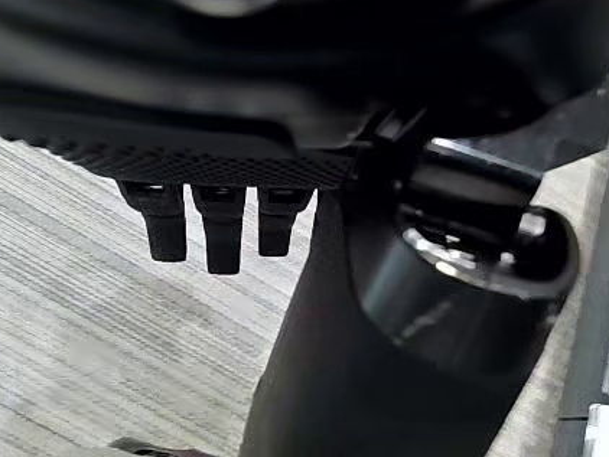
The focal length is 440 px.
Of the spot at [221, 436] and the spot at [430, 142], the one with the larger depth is the spot at [221, 436].
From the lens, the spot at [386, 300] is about 6.4 cm away.
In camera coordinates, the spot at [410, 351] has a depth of 6.2 cm.
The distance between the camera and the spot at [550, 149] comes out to 7.0 cm.
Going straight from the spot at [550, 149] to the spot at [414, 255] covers 2.8 cm.
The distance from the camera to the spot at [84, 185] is 59.2 cm.
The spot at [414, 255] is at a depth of 6.3 cm.
